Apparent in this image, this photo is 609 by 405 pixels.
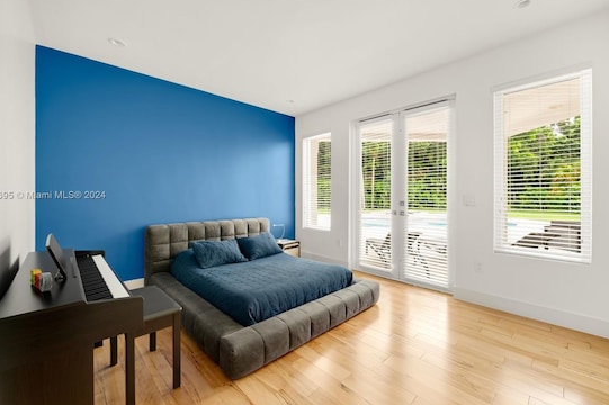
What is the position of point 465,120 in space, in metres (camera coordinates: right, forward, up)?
(1.88, 2.98, 0.95)

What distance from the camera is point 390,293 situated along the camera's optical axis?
11.2 feet

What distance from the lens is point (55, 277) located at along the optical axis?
157 cm

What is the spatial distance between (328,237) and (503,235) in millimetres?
2643

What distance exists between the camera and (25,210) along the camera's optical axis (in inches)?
94.3

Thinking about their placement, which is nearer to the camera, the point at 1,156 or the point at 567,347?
the point at 1,156

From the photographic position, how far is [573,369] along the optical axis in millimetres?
1843

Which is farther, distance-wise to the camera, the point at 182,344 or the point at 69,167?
the point at 69,167

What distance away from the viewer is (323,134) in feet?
15.9

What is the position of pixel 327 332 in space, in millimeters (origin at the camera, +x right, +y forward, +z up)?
(223, 2511, -1192)

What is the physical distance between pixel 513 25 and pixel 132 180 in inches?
175

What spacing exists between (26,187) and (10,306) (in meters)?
1.71

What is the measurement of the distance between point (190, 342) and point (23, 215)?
165cm

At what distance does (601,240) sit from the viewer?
2173mm

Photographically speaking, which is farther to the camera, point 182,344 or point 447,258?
point 447,258

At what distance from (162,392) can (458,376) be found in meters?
1.96

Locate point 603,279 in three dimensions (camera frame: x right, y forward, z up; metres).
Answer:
(2.59, 2.18, -0.66)

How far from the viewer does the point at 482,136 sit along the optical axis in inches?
112

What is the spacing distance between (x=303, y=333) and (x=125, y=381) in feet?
3.92

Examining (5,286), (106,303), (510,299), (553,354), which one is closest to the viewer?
(106,303)

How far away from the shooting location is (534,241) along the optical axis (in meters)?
2.58

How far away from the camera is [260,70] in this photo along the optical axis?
3.34 m

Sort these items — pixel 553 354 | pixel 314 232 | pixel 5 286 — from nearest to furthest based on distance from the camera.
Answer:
pixel 5 286 → pixel 553 354 → pixel 314 232
